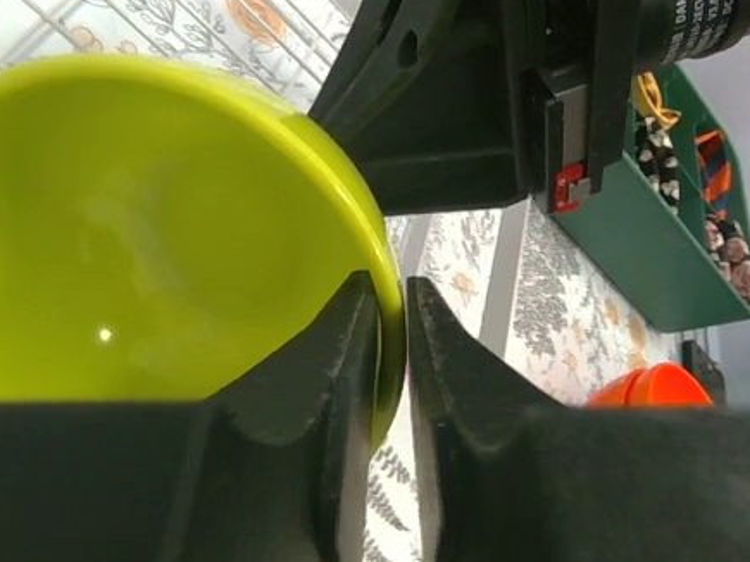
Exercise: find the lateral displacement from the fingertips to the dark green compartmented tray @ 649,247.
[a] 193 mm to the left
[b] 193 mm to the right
b
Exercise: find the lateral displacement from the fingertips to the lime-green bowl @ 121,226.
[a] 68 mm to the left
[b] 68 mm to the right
a
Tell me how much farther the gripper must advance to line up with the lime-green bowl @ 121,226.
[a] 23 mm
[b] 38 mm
a
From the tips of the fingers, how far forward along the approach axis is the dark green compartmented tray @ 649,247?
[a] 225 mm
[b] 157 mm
a
